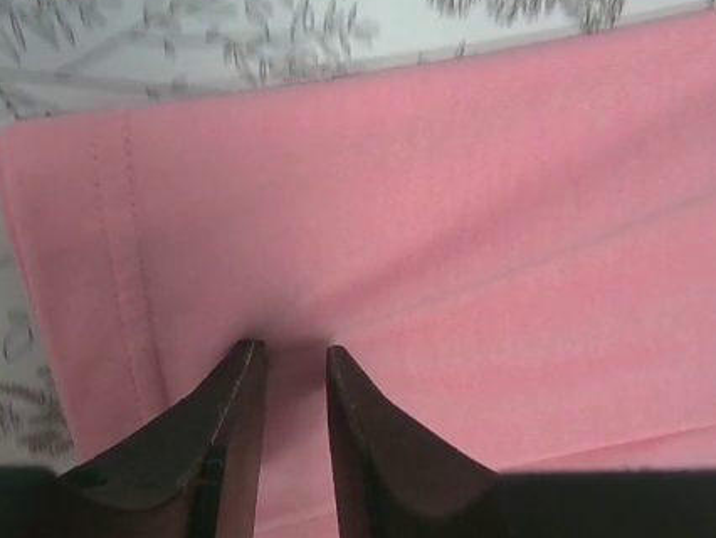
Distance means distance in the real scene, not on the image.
* **distance the spot at pixel (579, 24) to the spot at pixel (200, 421):** 4.3 inches
* **the spot at pixel (205, 103) camera distance:** 5.1 inches
* **distance camera to the spot at pixel (200, 421):** 3.7 inches
* **distance from the spot at pixel (637, 295) to the spot at pixel (232, 199):** 3.8 inches
* **the spot at pixel (294, 94) observed depth:** 5.2 inches
